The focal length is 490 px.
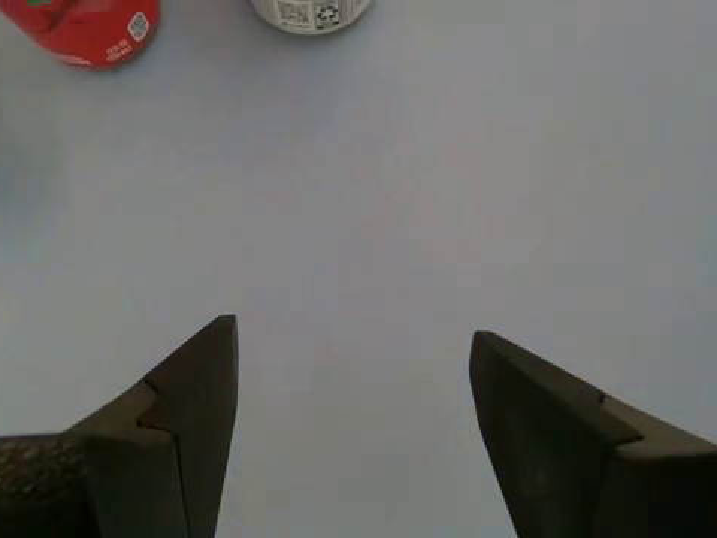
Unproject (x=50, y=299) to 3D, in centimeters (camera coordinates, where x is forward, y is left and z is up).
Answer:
(23.5, 15.8, -1.6)

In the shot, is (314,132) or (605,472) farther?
(314,132)

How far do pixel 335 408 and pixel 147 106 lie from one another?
17.6 cm

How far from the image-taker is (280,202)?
0.245m

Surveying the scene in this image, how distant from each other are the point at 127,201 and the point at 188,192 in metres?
0.031

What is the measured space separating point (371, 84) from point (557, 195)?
10.9 cm

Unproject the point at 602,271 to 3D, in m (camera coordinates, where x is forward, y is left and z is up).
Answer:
(0.242, -0.117, -0.001)

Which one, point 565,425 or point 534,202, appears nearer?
point 565,425

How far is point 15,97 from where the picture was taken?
231mm

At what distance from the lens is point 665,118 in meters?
0.256

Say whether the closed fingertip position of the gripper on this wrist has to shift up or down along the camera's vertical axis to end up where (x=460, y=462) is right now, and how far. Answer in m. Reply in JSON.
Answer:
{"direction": "down", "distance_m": 0.070}

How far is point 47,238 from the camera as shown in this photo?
233mm

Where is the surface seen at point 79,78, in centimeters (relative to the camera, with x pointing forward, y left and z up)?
(23.2, 14.0, 9.6)

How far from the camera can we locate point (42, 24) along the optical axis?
0.187 metres

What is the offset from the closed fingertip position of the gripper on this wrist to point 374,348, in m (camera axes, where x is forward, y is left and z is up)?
(0.127, -0.005, -0.019)

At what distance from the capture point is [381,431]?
22.9 centimetres

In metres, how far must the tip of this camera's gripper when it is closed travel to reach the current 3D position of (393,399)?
0.131

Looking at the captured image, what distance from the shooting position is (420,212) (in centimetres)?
24.8

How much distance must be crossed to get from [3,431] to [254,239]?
6.12 inches

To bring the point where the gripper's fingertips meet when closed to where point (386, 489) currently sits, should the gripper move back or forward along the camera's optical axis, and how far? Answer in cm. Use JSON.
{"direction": "forward", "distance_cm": 11.5}

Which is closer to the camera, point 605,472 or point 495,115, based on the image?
point 605,472

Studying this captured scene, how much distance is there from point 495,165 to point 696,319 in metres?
0.118

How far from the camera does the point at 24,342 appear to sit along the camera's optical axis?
0.231 meters

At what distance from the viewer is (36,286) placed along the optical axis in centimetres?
23.3

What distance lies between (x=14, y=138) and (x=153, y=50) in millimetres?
83
